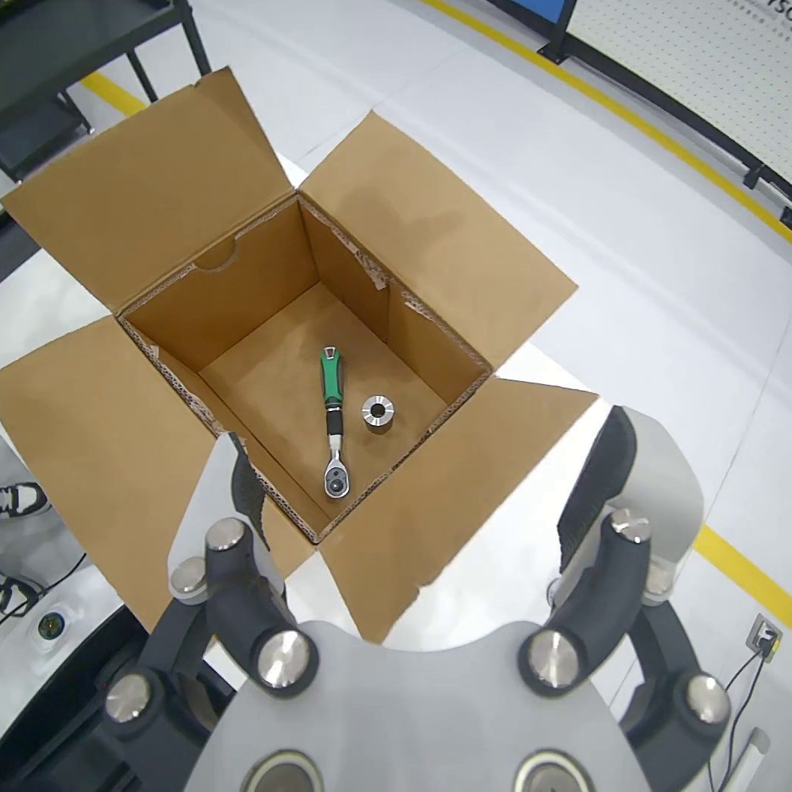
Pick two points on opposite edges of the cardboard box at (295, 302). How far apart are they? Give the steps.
Real size ≈ 46.1 cm
Opposite edges: (82, 544), (428, 153)
Apparent size = √((428 − 82)² + (544 − 153)²) = 522 px
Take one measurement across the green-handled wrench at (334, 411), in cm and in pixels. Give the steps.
Real size ≈ 19.8 cm
Opposite edges: (332, 346), (337, 498)
Apparent size = √((337 − 332)² + (498 − 346)²) = 152 px
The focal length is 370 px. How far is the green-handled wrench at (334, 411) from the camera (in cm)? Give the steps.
Depth = focal length × real size / apparent size = 370 × 19.8 / 152 = 48.2 cm
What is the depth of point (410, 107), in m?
1.614
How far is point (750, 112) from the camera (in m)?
1.507
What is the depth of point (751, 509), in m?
1.196
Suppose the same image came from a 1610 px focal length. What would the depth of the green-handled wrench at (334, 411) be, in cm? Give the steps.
Depth = focal length × real size / apparent size = 1610 × 19.8 / 152 = 209.7 cm
